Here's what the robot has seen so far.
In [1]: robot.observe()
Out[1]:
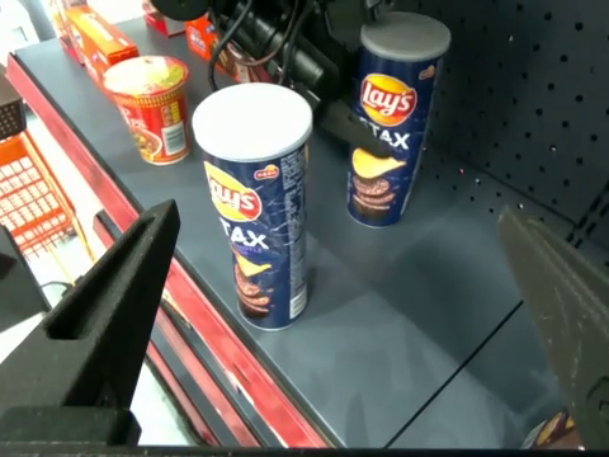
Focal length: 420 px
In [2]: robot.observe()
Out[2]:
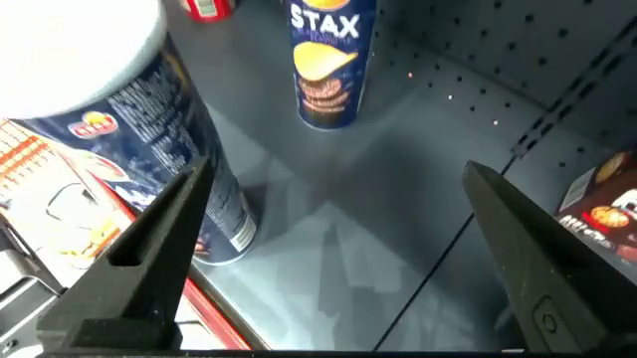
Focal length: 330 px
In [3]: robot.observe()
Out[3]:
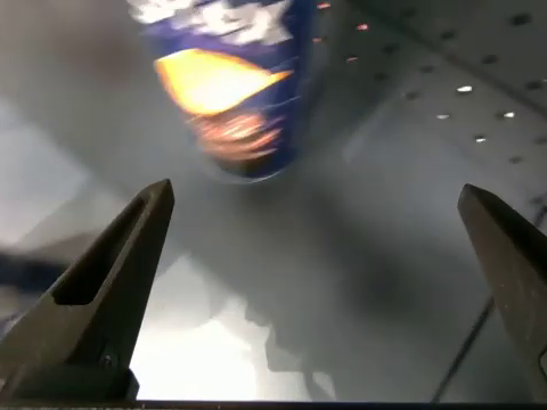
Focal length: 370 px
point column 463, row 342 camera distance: 20.9 centimetres
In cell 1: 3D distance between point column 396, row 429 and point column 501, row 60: 34.0 centimetres
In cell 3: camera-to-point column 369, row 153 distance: 25.2 centimetres
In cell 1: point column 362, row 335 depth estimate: 36.8 centimetres
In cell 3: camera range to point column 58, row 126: 26.5 centimetres
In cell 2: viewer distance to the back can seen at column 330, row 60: 25.9 centimetres
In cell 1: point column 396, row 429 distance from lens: 31.6 centimetres
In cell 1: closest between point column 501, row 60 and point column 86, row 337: point column 86, row 337
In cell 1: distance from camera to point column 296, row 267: 31.5 centimetres
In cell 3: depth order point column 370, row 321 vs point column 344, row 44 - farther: point column 344, row 44
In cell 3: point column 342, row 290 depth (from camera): 22.0 centimetres
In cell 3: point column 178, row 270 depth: 22.7 centimetres
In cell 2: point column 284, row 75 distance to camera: 37.9 centimetres
